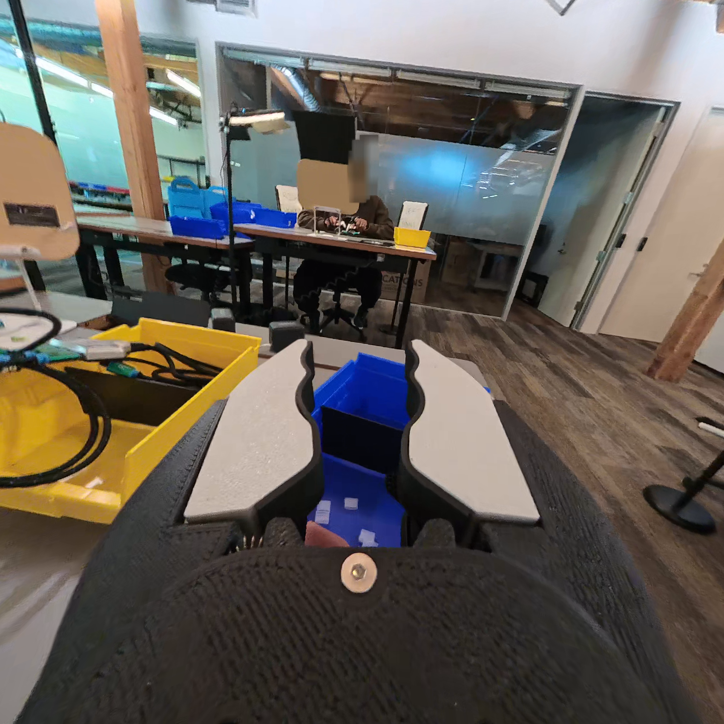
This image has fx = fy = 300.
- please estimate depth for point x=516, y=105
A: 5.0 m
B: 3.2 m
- B: 3.2 m
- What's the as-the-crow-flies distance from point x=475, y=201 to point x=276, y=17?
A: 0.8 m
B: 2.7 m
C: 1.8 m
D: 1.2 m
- B: 2.7 m
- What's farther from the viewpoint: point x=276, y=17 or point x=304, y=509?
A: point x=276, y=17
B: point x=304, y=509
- A: point x=276, y=17
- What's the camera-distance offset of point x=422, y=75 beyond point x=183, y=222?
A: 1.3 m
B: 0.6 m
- A: 1.3 m
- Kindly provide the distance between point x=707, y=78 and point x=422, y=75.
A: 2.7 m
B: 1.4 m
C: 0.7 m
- A: 2.7 m
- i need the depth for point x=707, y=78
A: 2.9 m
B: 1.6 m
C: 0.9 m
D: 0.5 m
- A: 2.9 m
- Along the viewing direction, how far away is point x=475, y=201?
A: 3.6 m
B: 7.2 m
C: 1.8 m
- A: 3.6 m
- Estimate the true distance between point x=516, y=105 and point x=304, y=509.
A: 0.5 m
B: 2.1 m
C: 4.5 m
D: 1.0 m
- C: 4.5 m
